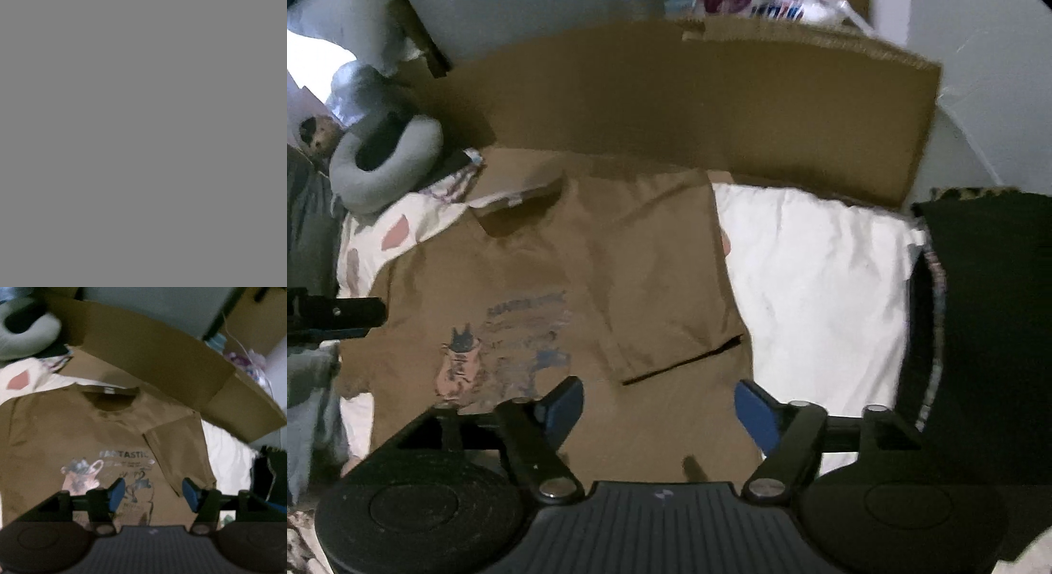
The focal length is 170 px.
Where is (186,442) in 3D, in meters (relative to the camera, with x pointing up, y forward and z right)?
(-0.031, 0.437, 0.117)

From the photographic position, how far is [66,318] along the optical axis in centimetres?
40.8

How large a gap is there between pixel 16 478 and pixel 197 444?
0.459m

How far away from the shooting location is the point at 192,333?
1.327ft

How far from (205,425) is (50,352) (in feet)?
1.796

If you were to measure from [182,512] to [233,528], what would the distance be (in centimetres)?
32.1

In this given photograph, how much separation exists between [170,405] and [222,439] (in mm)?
197

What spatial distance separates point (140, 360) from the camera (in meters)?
0.481

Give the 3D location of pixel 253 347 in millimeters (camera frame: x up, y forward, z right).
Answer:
(356, 507, 448)

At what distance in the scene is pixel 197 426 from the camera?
0.470 m

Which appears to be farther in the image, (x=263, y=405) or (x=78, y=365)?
(x=78, y=365)

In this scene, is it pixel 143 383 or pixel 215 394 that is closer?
pixel 215 394

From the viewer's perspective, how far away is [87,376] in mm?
488

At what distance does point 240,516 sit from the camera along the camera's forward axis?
6.1cm

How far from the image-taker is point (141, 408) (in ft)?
1.449

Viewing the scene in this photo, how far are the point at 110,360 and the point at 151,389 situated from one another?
0.177 metres

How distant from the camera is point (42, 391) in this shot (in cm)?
36.6

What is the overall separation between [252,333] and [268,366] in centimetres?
15.0

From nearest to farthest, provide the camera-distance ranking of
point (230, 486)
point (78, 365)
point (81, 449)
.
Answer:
point (81, 449)
point (230, 486)
point (78, 365)

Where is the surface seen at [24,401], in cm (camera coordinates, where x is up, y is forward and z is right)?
(8.0, 33.3, -30.3)

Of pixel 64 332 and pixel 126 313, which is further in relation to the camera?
pixel 64 332

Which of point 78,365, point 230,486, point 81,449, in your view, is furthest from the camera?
point 78,365

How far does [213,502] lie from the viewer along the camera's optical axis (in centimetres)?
7.8
